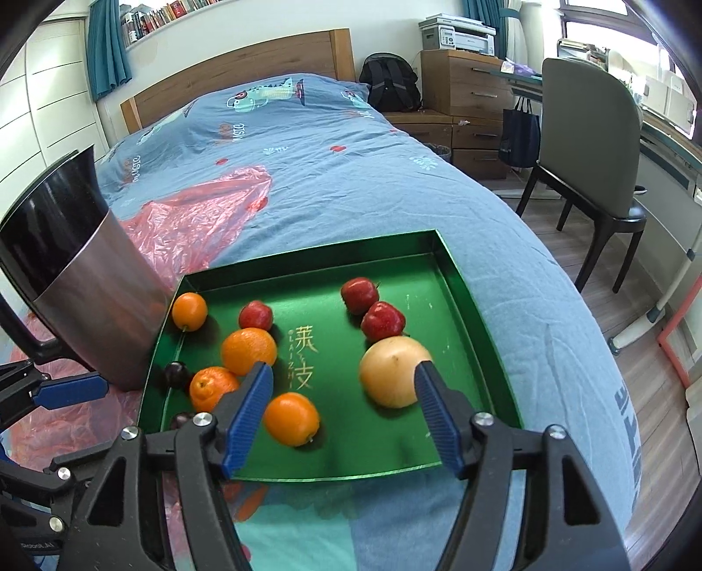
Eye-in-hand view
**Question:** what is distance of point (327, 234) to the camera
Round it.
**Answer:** 34 centimetres

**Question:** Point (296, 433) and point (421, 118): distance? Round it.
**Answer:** 156 centimetres

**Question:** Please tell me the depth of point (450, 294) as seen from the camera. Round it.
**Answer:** 25 centimetres

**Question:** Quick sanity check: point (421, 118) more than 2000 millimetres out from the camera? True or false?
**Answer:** false

